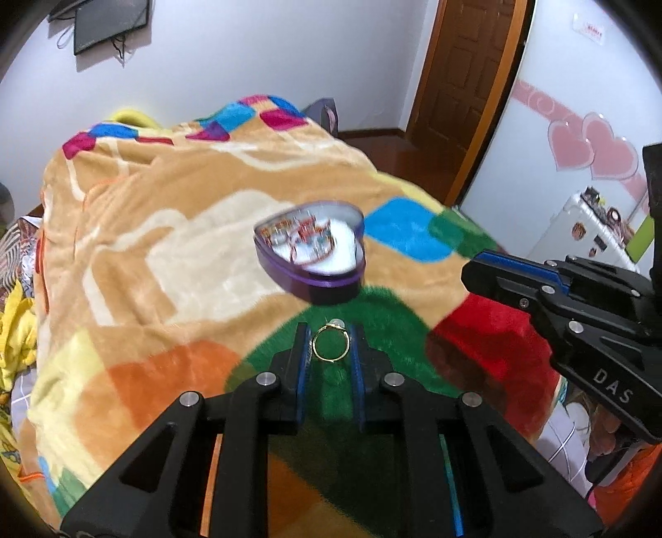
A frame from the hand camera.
Measured point to point, the blanket @ (166, 248) and point (471, 190) are 1.261 m apart.
Measured point to point, point (341, 238) and point (355, 101) are 1.765 m apart.
Measured point to point, point (260, 379) and point (245, 270) are 0.151 m apart.
Measured point to point, point (348, 91) and point (444, 102) are 0.720 m apart.
The camera sees point (341, 238) at a depth of 0.216 m.
